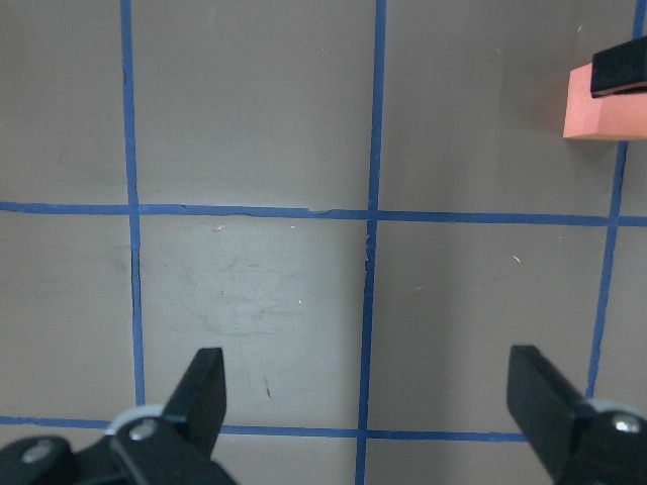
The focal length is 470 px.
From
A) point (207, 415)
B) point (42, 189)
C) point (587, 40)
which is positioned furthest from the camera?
point (42, 189)

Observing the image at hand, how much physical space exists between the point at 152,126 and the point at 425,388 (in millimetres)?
386

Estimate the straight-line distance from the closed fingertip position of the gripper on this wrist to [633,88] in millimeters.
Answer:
268

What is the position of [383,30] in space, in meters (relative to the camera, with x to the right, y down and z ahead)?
(0.049, -0.198, 0.445)

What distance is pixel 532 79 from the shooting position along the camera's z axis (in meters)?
0.45

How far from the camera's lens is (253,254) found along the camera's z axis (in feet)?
1.58

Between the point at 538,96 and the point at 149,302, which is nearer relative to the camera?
the point at 538,96

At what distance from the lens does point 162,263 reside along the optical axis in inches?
19.08

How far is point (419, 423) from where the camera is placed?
50.9 centimetres

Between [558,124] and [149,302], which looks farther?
[149,302]

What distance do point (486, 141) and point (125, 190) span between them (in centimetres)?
36.0

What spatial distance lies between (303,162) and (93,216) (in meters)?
0.22

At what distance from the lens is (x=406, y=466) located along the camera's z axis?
51.7cm

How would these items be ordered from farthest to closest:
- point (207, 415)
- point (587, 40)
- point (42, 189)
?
1. point (42, 189)
2. point (587, 40)
3. point (207, 415)

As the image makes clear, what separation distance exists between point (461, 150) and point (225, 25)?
10.01 inches

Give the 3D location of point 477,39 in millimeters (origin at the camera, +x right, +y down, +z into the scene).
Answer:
(137, -190, 445)

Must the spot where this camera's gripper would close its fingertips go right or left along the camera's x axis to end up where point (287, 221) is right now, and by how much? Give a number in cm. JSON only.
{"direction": "left", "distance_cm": 5.6}

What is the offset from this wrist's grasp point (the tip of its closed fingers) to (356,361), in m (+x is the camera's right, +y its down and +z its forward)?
(0.014, 0.088, 0.339)

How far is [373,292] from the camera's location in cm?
48.6

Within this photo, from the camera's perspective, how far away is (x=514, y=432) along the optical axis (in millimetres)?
509

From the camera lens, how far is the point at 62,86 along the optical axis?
0.46 metres

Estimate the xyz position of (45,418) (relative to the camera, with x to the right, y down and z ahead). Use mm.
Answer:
(-313, 194, 515)

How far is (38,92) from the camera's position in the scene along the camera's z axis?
1.505ft

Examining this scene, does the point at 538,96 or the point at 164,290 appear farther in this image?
the point at 164,290

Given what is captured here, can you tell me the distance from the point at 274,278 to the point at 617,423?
405 millimetres

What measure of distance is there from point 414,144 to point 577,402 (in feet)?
1.24

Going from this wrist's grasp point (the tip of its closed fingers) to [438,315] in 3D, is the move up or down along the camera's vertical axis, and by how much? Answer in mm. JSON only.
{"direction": "down", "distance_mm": 38}
